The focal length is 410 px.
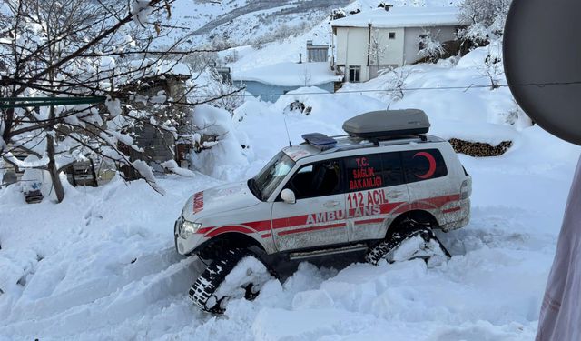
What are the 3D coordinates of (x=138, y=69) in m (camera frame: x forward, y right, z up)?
(3.00, -1.11, 0.74)

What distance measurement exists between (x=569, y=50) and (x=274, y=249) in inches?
208

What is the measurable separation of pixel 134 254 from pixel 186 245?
57.3 inches

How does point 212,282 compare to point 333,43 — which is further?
point 333,43

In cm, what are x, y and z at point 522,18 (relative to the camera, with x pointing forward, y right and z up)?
(117, 66, 43)

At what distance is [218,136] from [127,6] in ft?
35.2

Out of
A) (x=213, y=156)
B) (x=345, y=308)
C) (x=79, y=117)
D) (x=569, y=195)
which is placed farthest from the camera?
(x=213, y=156)

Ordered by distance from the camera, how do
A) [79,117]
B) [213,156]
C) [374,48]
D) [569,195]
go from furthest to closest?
[374,48], [213,156], [79,117], [569,195]

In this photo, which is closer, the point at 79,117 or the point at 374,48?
the point at 79,117

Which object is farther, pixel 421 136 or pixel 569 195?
pixel 421 136

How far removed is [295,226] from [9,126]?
3858 mm

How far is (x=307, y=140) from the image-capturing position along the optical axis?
6793mm

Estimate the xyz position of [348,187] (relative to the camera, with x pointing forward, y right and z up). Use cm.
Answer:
(608, 86, -26)

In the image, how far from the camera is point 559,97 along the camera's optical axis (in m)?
1.10

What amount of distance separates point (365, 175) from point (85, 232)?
18.0ft

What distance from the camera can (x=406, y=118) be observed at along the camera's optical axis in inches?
257

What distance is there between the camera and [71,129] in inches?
206

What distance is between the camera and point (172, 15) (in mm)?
2465

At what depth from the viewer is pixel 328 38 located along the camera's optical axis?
58.2m

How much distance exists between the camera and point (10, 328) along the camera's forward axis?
5184 mm

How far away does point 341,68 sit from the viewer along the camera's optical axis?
41062 mm

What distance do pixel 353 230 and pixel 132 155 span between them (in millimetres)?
8031

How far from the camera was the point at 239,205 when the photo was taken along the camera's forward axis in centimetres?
596
